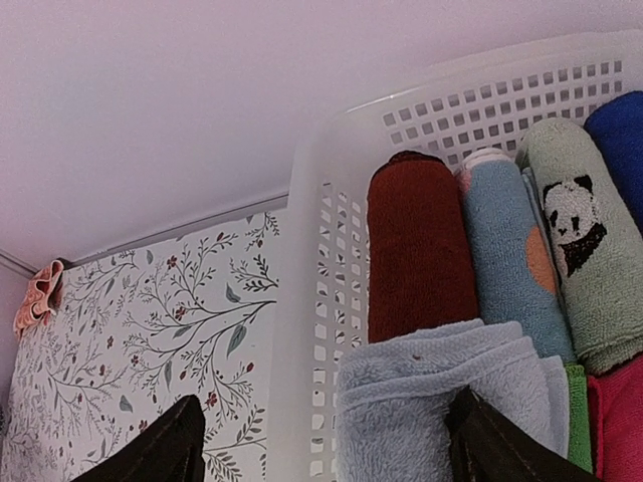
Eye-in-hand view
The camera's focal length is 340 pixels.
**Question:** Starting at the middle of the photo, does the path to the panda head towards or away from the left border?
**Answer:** away from

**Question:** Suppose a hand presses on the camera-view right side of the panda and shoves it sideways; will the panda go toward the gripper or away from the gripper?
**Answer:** toward the gripper

